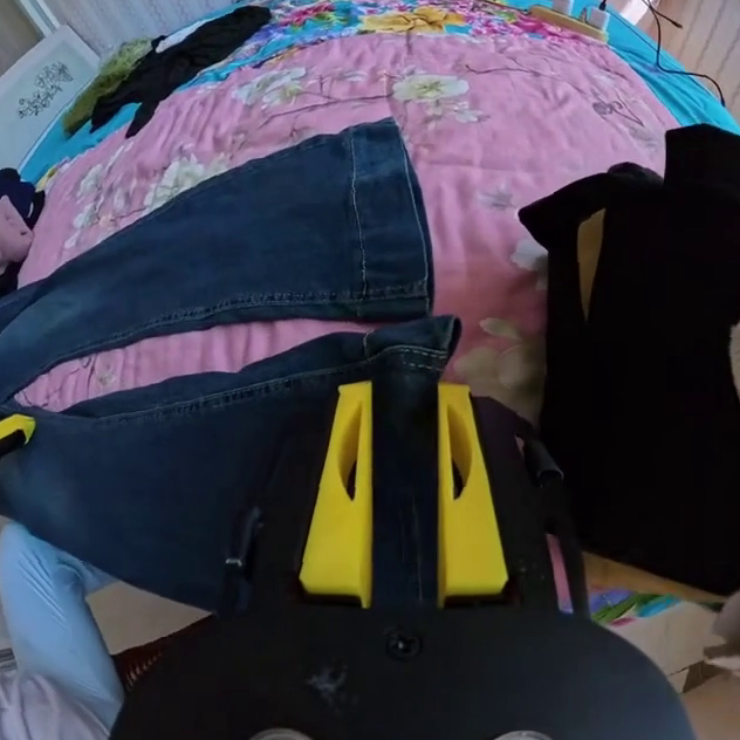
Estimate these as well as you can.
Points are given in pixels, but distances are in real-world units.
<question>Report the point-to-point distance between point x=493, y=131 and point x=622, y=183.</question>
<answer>24.8 centimetres.</answer>
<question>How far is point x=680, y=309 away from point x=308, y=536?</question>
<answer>14.5 centimetres.</answer>
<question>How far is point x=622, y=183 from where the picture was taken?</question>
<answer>11.9 centimetres.</answer>
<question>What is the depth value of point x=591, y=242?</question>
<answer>14.0 centimetres.</answer>
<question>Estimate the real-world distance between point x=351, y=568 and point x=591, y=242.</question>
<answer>18.0 centimetres.</answer>
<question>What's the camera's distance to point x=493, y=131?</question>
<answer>29.7 centimetres.</answer>
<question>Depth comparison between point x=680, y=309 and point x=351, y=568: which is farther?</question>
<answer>Point x=680, y=309.</answer>
